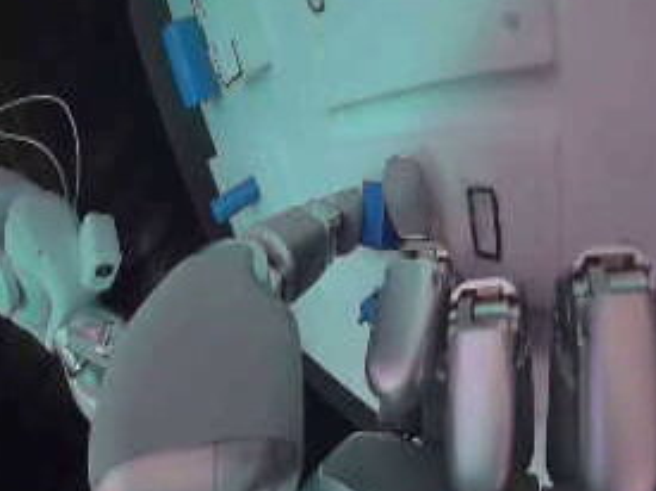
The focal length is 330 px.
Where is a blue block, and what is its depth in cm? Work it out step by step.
Position in the image: (184, 46)
Opposite edges: (177, 20), (204, 101)
Apparent span = √((204 - 177)² + (101 - 20)²) = 85 px
True span ≈ 5.9 cm
Distance from the camera = focal length × true span / apparent span = 330 × 5.9 / 85 = 22.9 cm
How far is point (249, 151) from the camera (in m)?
0.241
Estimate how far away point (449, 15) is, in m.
0.085
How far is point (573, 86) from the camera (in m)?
0.074
